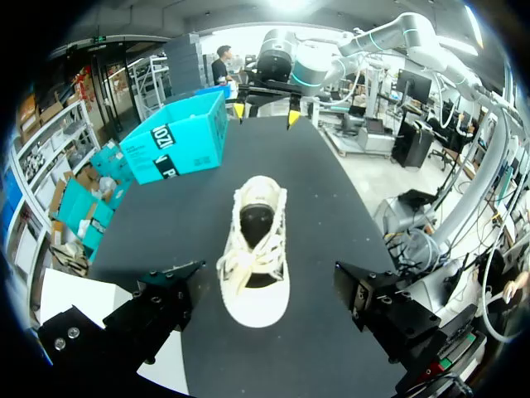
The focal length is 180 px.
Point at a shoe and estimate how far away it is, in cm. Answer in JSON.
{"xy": [252, 273], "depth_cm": 19.6}
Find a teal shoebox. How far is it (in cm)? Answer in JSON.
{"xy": [179, 141], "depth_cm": 38.6}
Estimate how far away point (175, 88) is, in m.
1.29
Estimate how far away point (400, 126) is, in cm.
154.6
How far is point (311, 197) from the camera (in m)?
0.37
